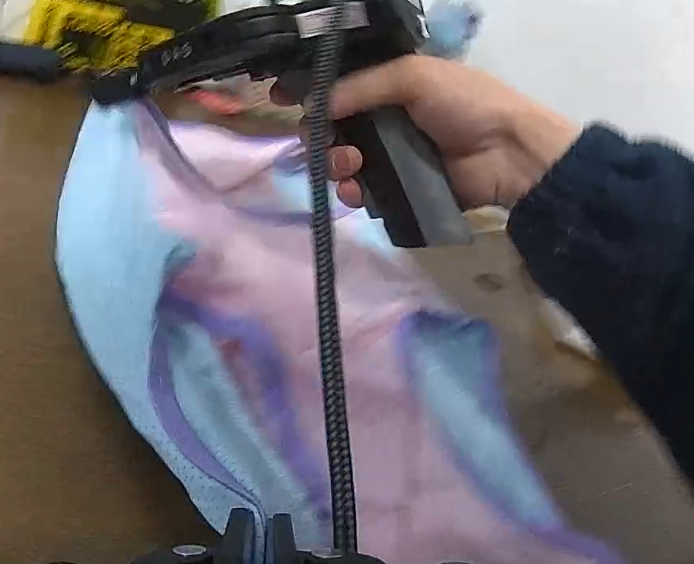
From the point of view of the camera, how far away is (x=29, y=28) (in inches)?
22.09

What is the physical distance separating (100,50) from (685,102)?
103.8 centimetres

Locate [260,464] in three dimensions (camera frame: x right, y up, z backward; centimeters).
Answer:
(-2.7, -5.7, -18.1)

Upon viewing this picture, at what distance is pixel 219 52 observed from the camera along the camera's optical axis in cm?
24.5

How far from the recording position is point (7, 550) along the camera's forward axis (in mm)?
141

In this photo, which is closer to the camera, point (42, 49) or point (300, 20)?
point (300, 20)

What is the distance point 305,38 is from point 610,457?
0.988 ft

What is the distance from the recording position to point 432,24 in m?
0.772

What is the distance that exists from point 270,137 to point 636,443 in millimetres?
466

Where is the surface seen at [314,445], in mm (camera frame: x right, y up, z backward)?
(-11, -55, -198)

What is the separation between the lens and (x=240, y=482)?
174 millimetres

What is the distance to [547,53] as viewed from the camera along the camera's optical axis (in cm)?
88.0

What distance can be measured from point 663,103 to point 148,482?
1.147 meters

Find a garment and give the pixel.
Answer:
(249, 299)

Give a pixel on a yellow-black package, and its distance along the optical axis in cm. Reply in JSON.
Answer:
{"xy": [105, 15], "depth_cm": 58.2}

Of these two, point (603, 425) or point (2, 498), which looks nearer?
point (2, 498)

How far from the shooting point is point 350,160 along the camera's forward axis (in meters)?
0.281

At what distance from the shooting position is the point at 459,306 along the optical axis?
1.428ft

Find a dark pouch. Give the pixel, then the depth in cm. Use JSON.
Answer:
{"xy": [13, 57], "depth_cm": 51.3}

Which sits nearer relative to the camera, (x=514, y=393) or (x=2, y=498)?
(x=2, y=498)
